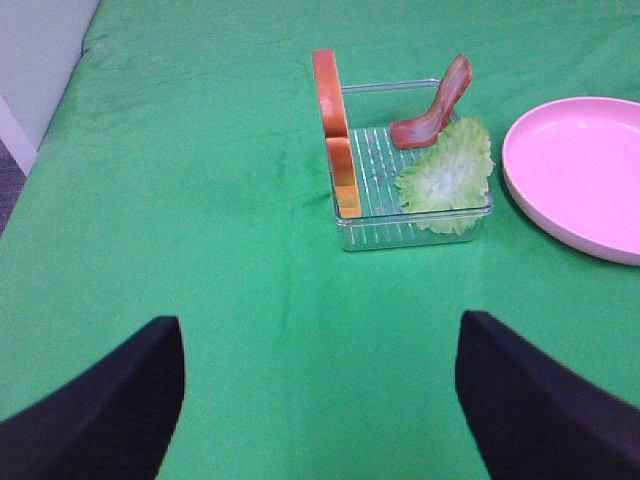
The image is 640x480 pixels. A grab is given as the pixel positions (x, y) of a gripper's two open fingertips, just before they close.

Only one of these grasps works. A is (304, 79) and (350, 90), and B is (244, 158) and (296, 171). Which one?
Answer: A

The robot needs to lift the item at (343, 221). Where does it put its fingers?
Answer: [[400, 196], [462, 249]]

